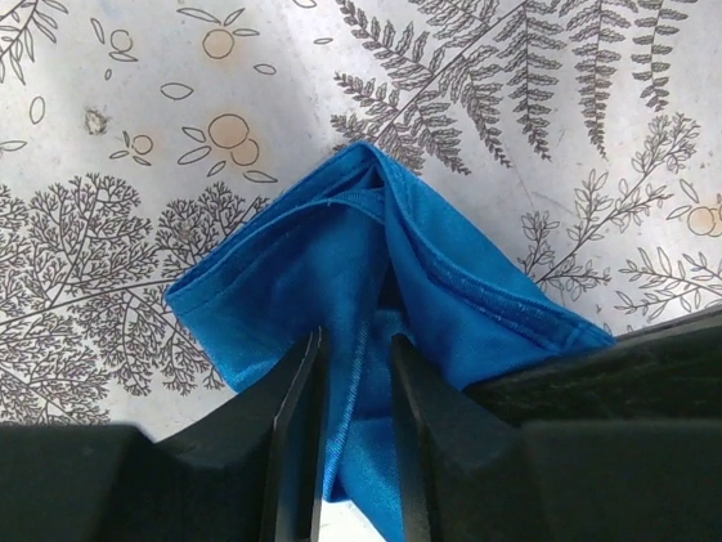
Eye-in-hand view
[request] distance the surface at (340, 385) and the surface at (220, 438)
Use mm.
[reply] approx. 72 mm
[request] At what distance from the camera does the surface at (19, 147) appear in mm?
[reply] approx. 154 mm
[request] For this image, determine the depth of the surface at (7, 431). Use mm.
[reply] approx. 35 mm
[request] The surface at (546, 66): more than 300 mm from the lens or not?
[reply] no
[request] How much distance lies between the surface at (546, 66) and the surface at (7, 431), point to point in mm?
[reply] approx. 166 mm
[request] What distance separates the surface at (340, 385) from the camera in mm?
[reply] approx. 146 mm
[request] I'm trying to figure out if the surface at (220, 438) or the surface at (0, 200) is closer to the camera. Which?
[reply] the surface at (220, 438)
